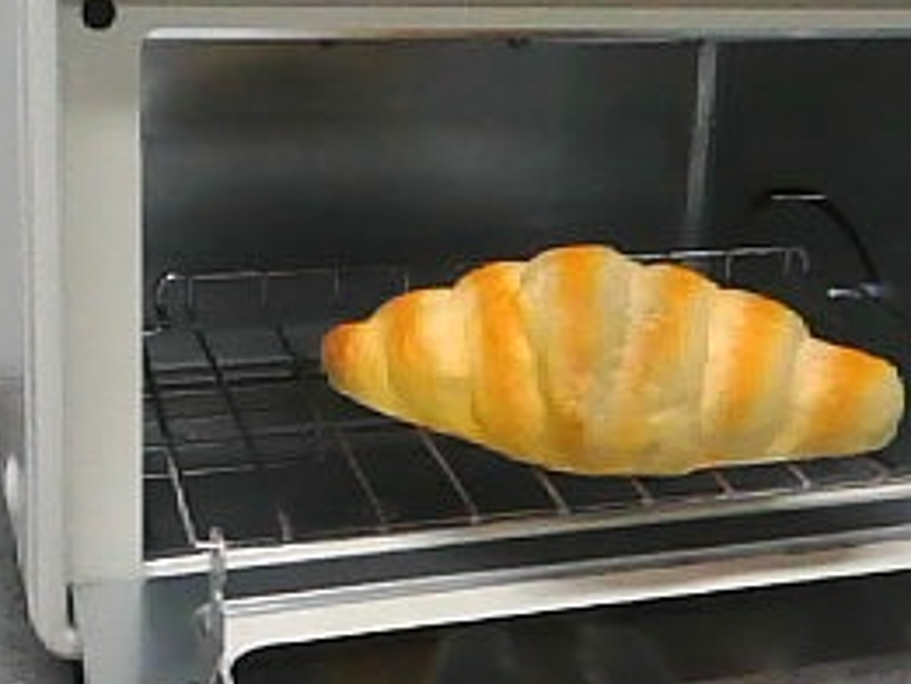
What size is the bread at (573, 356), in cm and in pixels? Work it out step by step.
True span ≈ 14.2 cm
Edge pixels: (383, 307), (887, 438)
Apparent span = sqrt((887 - 383)^2 + (438 - 307)^2) = 521 px
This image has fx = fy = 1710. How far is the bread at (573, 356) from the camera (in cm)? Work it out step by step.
Depth = focal length * true span / apparent span = 1710 * 14.2 / 521 = 46.6 cm
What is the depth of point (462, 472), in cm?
49.5
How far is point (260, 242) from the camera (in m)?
0.67
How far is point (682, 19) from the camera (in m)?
0.46
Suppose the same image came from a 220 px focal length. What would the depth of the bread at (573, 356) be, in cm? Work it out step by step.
Depth = focal length * true span / apparent span = 220 * 14.2 / 521 = 6.0 cm
